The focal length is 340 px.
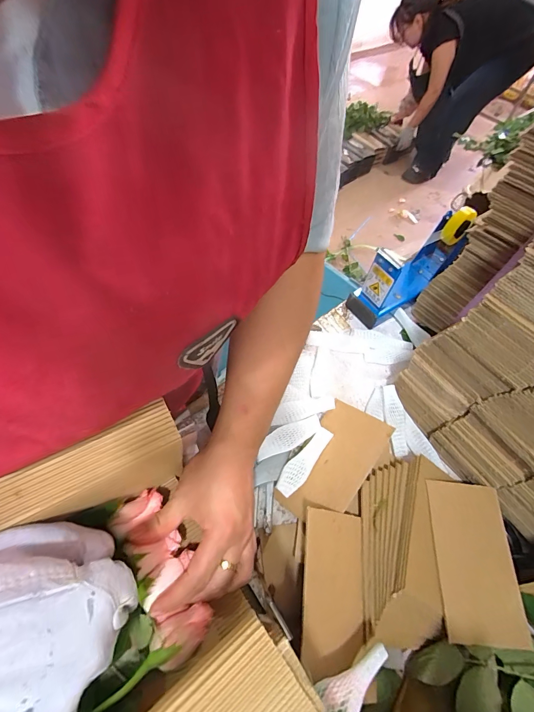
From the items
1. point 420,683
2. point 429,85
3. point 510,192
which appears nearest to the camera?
point 420,683

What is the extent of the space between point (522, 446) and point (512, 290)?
156 millimetres

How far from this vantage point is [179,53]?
119mm

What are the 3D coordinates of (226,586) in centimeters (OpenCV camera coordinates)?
(-3.2, 18.1, 26.7)

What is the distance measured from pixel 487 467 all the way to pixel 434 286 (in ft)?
0.835

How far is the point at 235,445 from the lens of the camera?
0.291 m

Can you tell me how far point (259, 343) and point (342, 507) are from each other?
18.9 cm

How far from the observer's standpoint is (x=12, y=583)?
15.6 cm

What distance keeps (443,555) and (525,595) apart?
81 millimetres

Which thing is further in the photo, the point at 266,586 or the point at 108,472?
the point at 266,586

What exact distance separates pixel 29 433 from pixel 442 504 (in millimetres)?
376

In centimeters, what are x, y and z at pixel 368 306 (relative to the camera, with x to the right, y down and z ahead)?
(15.6, -7.6, 52.1)

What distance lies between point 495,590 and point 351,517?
0.471 ft

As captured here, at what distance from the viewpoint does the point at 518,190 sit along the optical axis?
0.354 m

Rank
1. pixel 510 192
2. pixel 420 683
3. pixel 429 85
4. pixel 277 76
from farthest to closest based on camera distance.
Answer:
pixel 429 85, pixel 510 192, pixel 420 683, pixel 277 76

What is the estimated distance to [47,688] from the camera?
0.146 m

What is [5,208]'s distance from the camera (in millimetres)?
95

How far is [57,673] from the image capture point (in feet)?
0.491

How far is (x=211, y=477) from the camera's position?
27.9 centimetres

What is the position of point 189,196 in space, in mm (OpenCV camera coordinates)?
(-31, -63, 135)

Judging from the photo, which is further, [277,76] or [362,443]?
[362,443]

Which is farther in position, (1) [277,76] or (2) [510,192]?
(2) [510,192]

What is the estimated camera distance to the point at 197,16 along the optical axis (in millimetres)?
119
